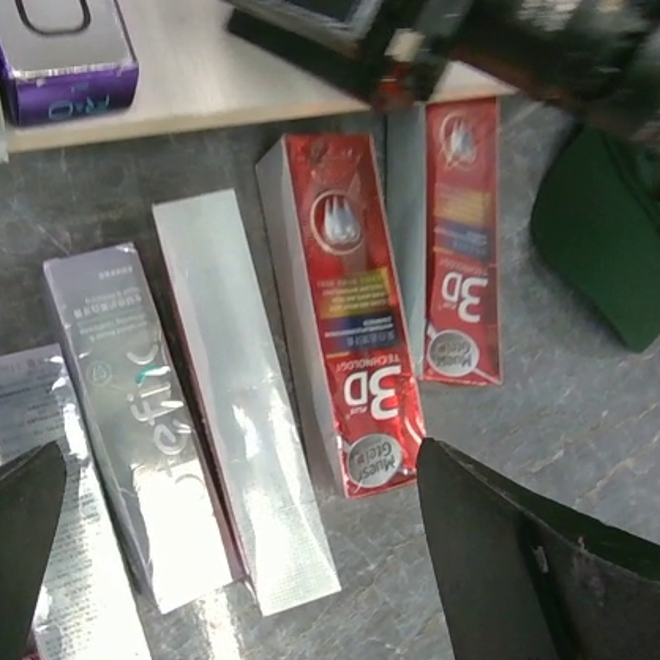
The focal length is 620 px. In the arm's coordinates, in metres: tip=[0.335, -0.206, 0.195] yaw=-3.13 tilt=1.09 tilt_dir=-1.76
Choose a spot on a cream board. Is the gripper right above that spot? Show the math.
Cream board: pixel (202, 79)
Spot straight below the gripper: (129, 473)
Error right in the picture ≈ 0.022 m
Error up in the picture ≈ 0.180 m
Picture right, in the arm's axes = (cos(yaw), sin(yaw)) = (cos(-3.13), sin(-3.13)) = (-1.000, -0.012)
Picture up, in the arm's axes = (-sin(yaw), cos(yaw)) = (0.012, -1.000)
Move = error right × picture right + error up × picture up = 0.022 × (-1.000, -0.012) + 0.180 × (0.012, -1.000) = (-0.020, -0.180) m
New position = tip + move = (0.335, -0.206) + (-0.020, -0.180) = (0.315, -0.386) m
Length of the move = √((-0.020)² + (-0.180)²) = 0.181 m
Lined up (within 0.02 m)? 0.181 ≥ 0.02, so no
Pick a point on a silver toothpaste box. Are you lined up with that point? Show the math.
Silver toothpaste box: pixel (213, 283)
Spot straight below the gripper: (129, 473)
Error right in the picture ≈ 0.032 m
Error up in the picture ≈ 0.086 m
Picture right, in the arm's axes = (cos(yaw), sin(yaw)) = (cos(-3.13), sin(-3.13)) = (-1.000, -0.012)
Picture up, in the arm's axes = (-sin(yaw), cos(yaw)) = (0.012, -1.000)
Move = error right × picture right + error up × picture up = 0.032 × (-1.000, -0.012) + 0.086 × (0.012, -1.000) = (-0.031, -0.086) m
New position = tip + move = (0.335, -0.206) + (-0.031, -0.086) = (0.304, -0.292) m
Length of the move = √((-0.031)² + (-0.086)²) = 0.091 m
Lined up (within 0.02 m)? 0.091 ≥ 0.02, so no
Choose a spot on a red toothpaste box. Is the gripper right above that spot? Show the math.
Red toothpaste box: pixel (354, 378)
Spot straight below the gripper: (129, 473)
Error right in the picture ≈ 0.120 m
Error up in the picture ≈ 0.052 m
Picture right, in the arm's axes = (cos(yaw), sin(yaw)) = (cos(-3.13), sin(-3.13)) = (-1.000, -0.012)
Picture up, in the arm's axes = (-sin(yaw), cos(yaw)) = (0.012, -1.000)
Move = error right × picture right + error up × picture up = 0.120 × (-1.000, -0.012) + 0.052 × (0.012, -1.000) = (-0.119, -0.053) m
New position = tip + move = (0.335, -0.206) + (-0.119, -0.053) = (0.216, -0.259) m
Length of the move = √((-0.119)² + (-0.053)²) = 0.130 m
Lined up (within 0.02 m)? 0.130 ≥ 0.02, so no
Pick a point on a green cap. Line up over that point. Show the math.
Green cap: pixel (624, 248)
Spot straight below the gripper: (129, 473)
Error right in the picture ≈ 0.334 m
Error up in the picture ≈ 0.153 m
Picture right, in the arm's axes = (cos(yaw), sin(yaw)) = (cos(-3.13), sin(-3.13)) = (-1.000, -0.012)
Picture up, in the arm's axes = (-sin(yaw), cos(yaw)) = (0.012, -1.000)
Move = error right × picture right + error up × picture up = 0.334 × (-1.000, -0.012) + 0.153 × (0.012, -1.000) = (-0.332, -0.157) m
New position = tip + move = (0.335, -0.206) + (-0.332, -0.157) = (0.003, -0.363) m
Length of the move = √((-0.332)² + (-0.157)²) = 0.367 m
Lined up before moving (within 0.02 m)? 0.367 ≥ 0.02, so no
